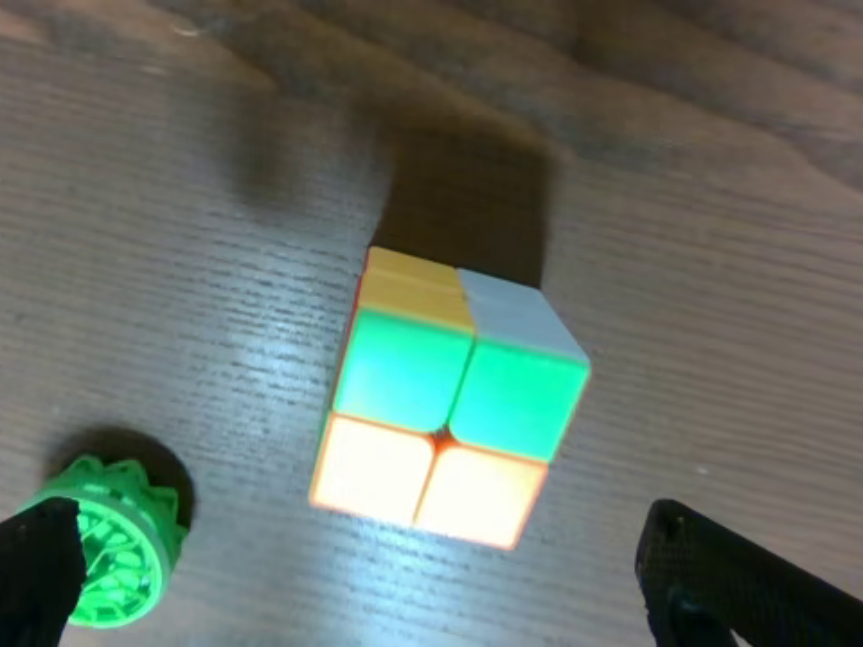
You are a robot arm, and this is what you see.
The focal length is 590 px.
Euclidean distance to the green disc at 133,536 from fingertips = 10 cm
